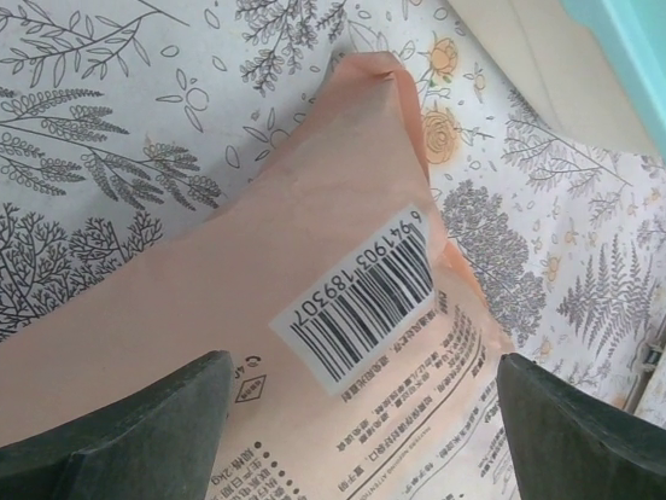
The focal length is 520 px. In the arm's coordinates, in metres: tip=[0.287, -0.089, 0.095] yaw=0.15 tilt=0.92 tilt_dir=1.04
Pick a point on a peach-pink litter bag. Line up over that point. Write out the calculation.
Peach-pink litter bag: pixel (319, 283)
Spot straight below the gripper: (321, 342)
Gap right in the picture ≈ 0.005 m
Gap up in the picture ≈ 0.017 m
Picture right, in the arm's axes = (cos(yaw), sin(yaw)) = (cos(0.15), sin(0.15)) = (0.989, 0.149)
Picture up, in the arm's axes = (-sin(yaw), cos(yaw)) = (-0.149, 0.989)
Move = gap right * picture right + gap up * picture up = 0.005 * (0.989, 0.149) + 0.017 * (-0.149, 0.989) = (0.002, 0.018) m
Goal = tip + move = (0.287, -0.089) + (0.002, 0.018) = (0.289, -0.071) m
Length of the move = sqrt(0.002^2 + 0.018^2) = 0.018 m
Lined up before moving (within 0.02 m)? 0.018 < 0.02, so yes
